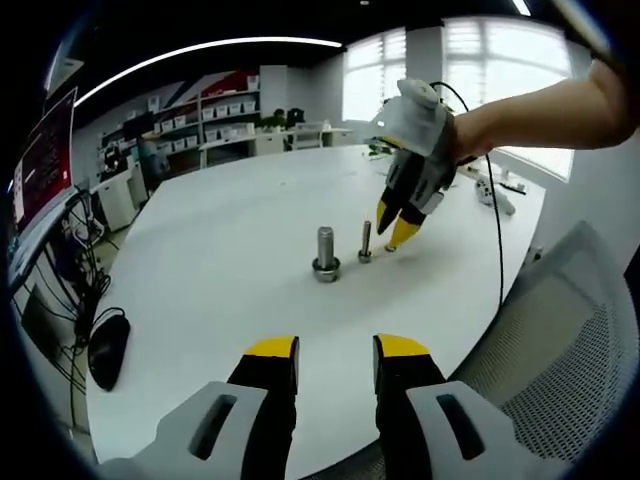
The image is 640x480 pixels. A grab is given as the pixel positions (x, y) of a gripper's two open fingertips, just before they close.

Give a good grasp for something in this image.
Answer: [[354, 234], [378, 251]]

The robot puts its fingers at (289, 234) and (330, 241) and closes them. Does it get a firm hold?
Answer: No

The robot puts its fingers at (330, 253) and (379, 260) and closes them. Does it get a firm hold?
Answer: No

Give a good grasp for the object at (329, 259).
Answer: [[310, 251], [341, 255]]

